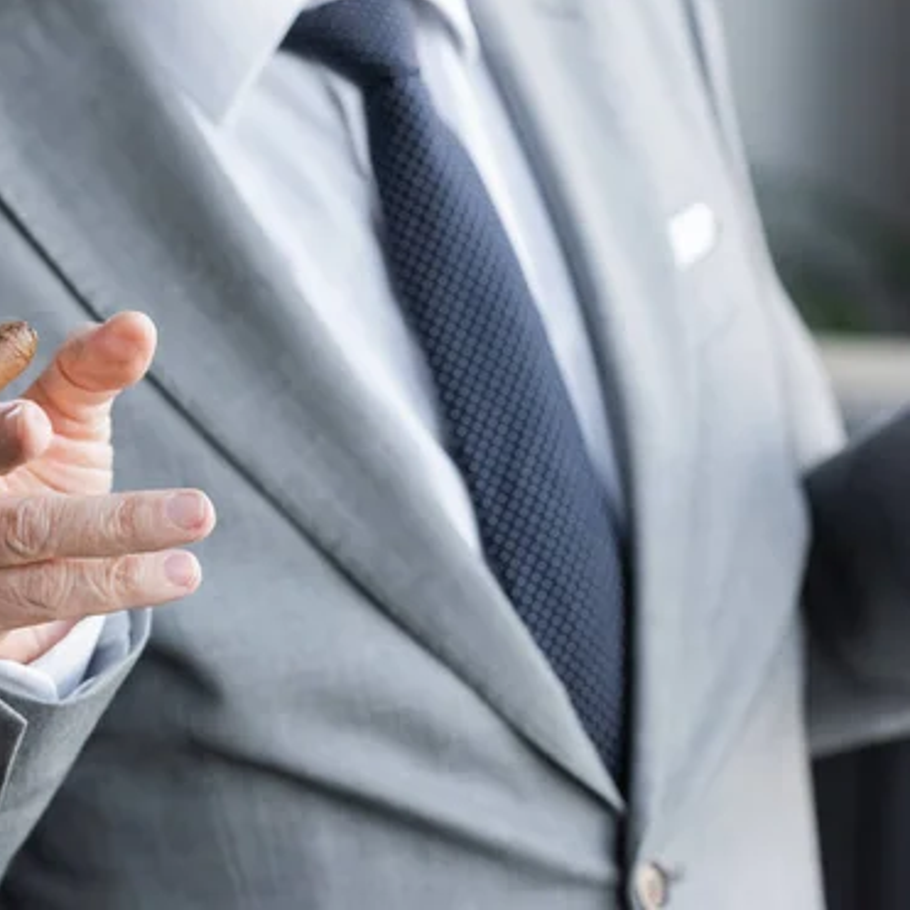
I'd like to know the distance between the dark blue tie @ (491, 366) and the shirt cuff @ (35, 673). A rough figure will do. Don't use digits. twenty-nine centimetres
